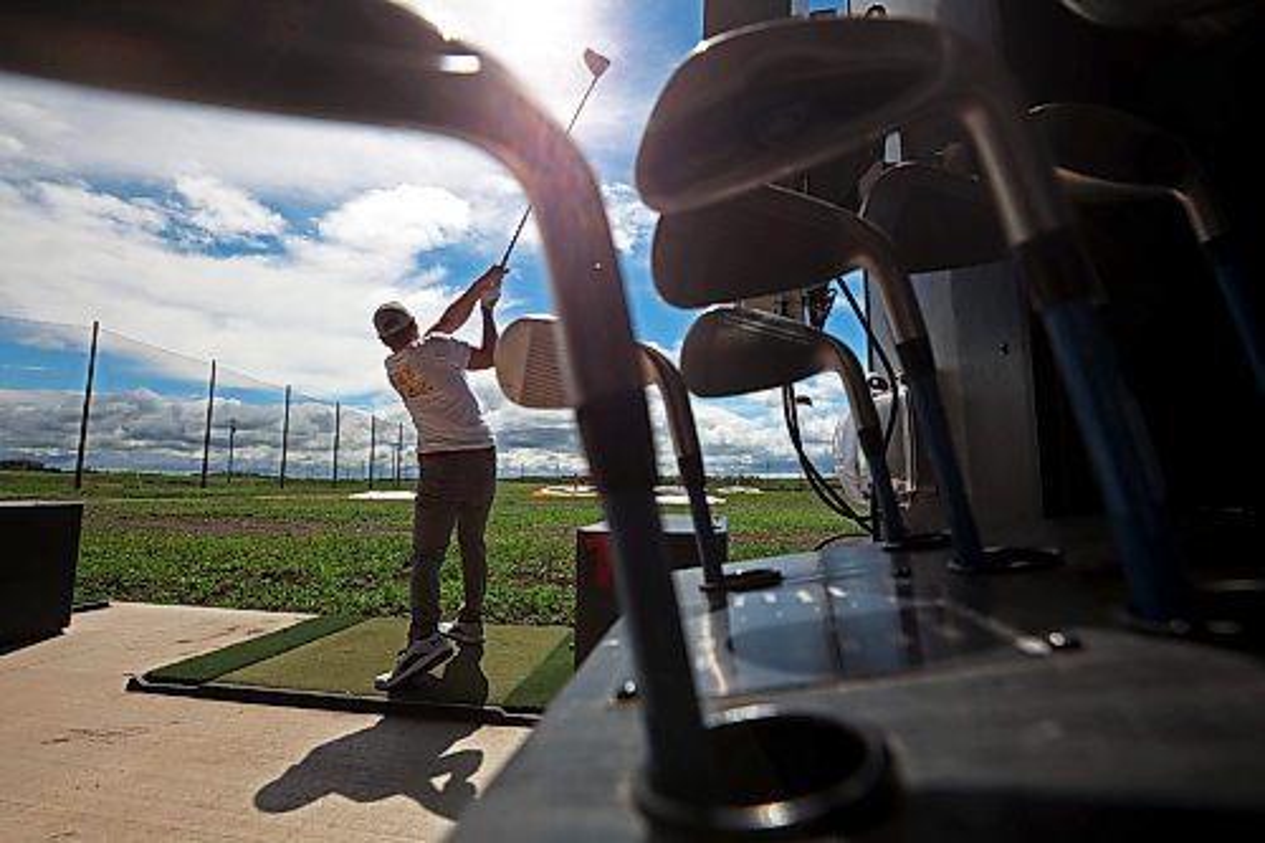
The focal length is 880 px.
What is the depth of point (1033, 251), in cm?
78.4
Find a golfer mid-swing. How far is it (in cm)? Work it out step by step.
Location: (446, 469)
Endpoints: (441, 661), (487, 272)
Size in the image = sqrt((487 - 441)^2 + (661 - 272)^2) = 392 px
Actual size: about 168.2 cm
Distance from the camera = focal length * actual size / size in the image = 880 * 168.2 / 392 = 377.6 cm
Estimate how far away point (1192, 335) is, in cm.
152.4
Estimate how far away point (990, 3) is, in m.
1.677
